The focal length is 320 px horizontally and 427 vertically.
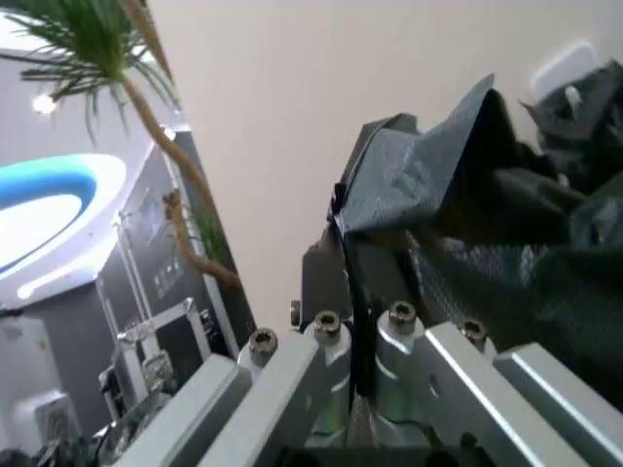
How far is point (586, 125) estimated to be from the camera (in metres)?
0.273

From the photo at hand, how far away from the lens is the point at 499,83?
345 mm

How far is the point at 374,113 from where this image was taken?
1.455 feet

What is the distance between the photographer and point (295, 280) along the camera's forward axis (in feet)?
1.952

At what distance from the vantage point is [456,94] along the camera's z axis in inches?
14.75
